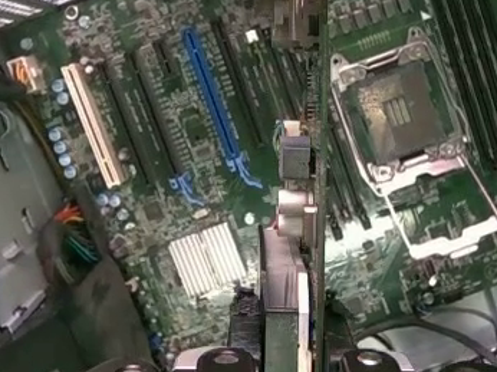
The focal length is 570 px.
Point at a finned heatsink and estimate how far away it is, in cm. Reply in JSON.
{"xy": [204, 259], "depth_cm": 39.2}
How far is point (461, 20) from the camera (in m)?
0.378
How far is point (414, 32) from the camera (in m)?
0.380
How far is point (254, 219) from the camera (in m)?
0.393
